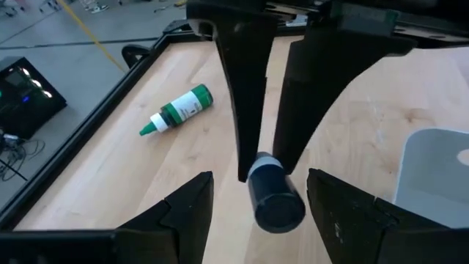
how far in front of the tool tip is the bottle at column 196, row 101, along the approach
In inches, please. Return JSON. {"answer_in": 9.9}
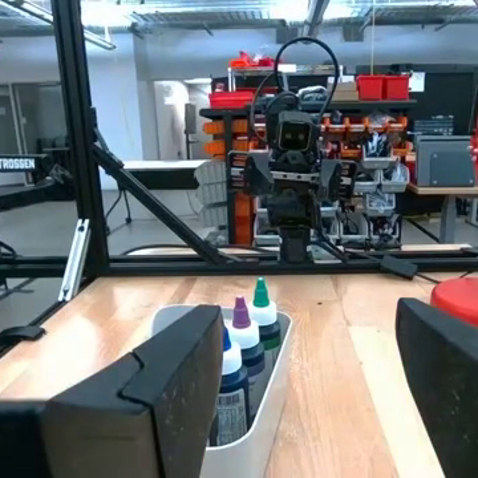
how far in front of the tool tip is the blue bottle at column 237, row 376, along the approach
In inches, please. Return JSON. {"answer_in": 6.2}
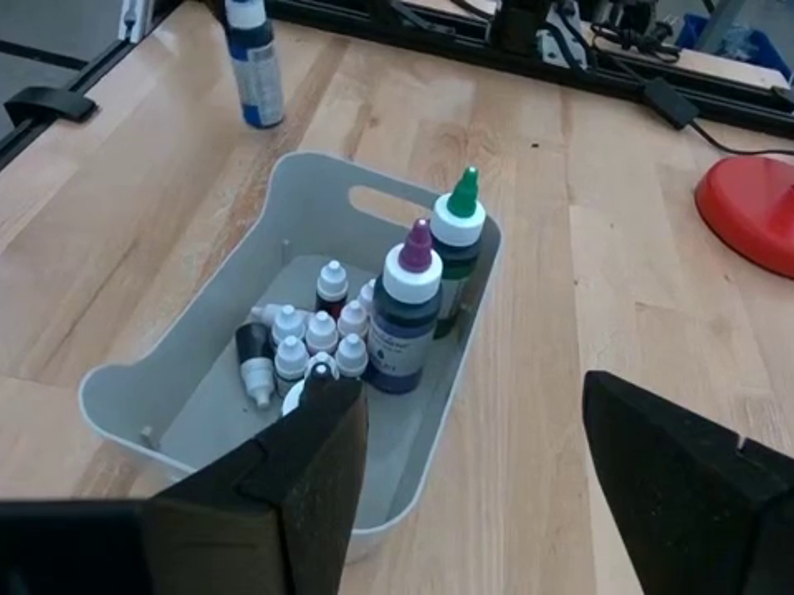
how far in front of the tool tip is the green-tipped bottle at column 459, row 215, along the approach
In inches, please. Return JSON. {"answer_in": 6.7}
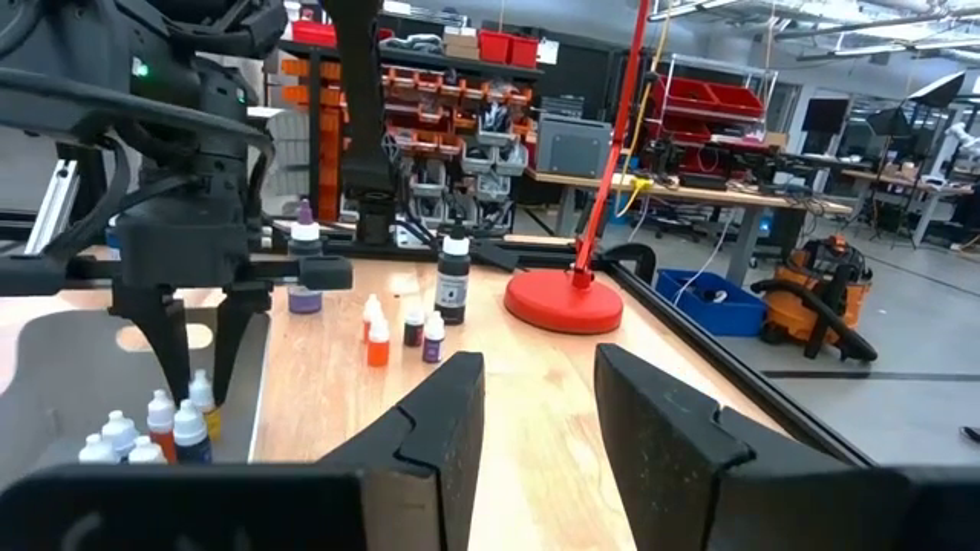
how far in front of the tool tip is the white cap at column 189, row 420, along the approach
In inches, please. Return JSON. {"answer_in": 5.8}
